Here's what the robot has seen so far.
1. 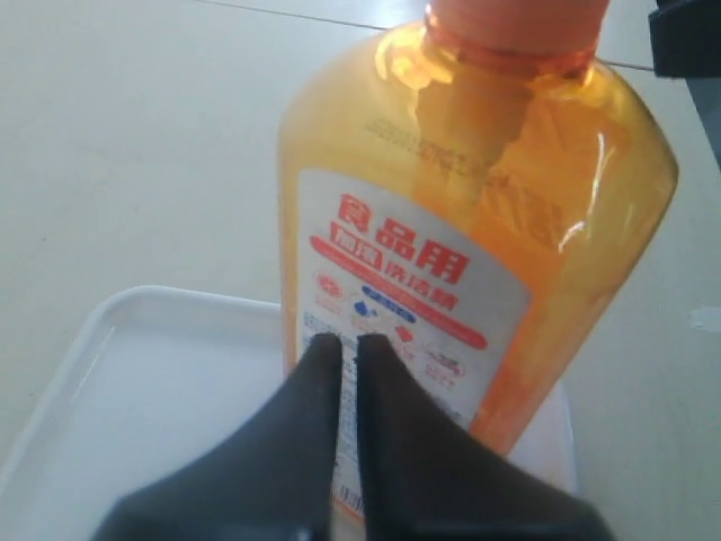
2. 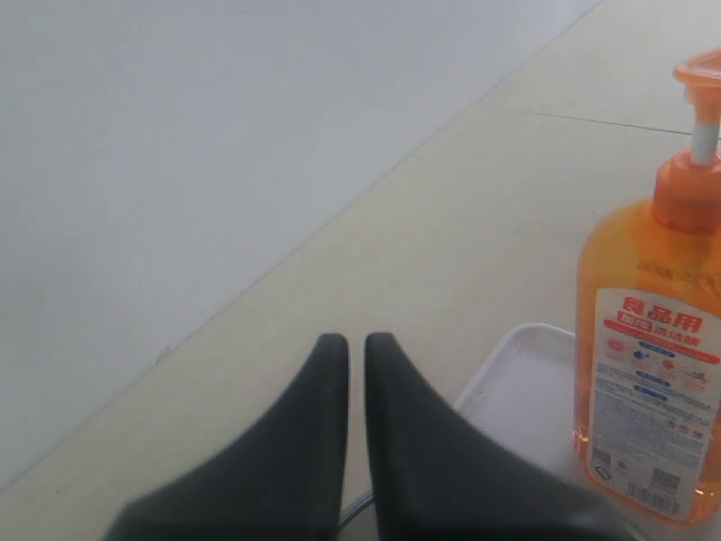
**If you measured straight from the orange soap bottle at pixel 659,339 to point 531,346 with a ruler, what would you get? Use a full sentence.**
In the real scene, the orange soap bottle at pixel 659,339 and point 531,346 are separated by 0.239 meters, point to point.

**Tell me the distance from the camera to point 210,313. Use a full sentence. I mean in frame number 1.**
Measured from the camera, point 210,313 is 0.321 meters away.

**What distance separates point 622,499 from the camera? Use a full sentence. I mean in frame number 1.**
The depth of point 622,499 is 0.267 meters.

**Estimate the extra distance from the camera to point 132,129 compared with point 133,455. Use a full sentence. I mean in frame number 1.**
Subtracting the depth of point 133,455 from that of point 132,129 gives 0.153 meters.

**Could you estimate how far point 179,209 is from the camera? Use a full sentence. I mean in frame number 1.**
The scene depth at point 179,209 is 0.374 meters.

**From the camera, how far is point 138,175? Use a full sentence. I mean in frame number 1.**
The distance from the camera to point 138,175 is 0.390 meters.

